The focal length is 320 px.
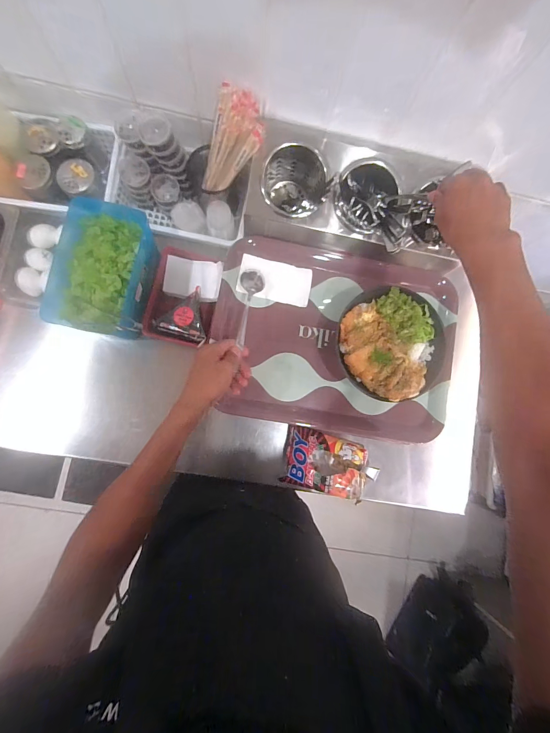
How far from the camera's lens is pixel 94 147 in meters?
0.588

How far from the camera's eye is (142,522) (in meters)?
0.382

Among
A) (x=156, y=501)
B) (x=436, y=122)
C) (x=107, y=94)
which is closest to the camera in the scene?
(x=156, y=501)

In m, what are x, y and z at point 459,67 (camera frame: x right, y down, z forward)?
(0.229, -0.371, 0.394)

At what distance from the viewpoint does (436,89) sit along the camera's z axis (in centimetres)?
42.7

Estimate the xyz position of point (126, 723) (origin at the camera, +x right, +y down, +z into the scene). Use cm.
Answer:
(-17.5, 42.2, 37.6)

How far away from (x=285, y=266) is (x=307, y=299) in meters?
0.073

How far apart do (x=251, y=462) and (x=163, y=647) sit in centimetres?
28.7

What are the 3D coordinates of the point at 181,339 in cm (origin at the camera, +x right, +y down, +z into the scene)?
(-17.9, -5.1, 60.6)

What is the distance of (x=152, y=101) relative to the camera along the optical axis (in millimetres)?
513

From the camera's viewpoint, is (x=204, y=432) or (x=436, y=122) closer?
(x=436, y=122)

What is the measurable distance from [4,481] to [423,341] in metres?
1.810

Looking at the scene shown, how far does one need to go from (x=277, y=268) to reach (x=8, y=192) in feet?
1.716

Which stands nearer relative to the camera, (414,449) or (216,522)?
(216,522)

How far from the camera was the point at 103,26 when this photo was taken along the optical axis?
428 mm

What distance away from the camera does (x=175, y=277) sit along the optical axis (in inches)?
24.23

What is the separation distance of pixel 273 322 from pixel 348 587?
141.3 cm

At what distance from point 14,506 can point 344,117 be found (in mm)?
1783

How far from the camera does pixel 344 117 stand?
48.6cm

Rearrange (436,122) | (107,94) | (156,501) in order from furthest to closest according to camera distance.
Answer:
1. (107,94)
2. (436,122)
3. (156,501)

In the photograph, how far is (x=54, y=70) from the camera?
50.6cm

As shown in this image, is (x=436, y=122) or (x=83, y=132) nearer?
(x=436, y=122)

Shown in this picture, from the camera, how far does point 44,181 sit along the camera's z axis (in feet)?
1.857
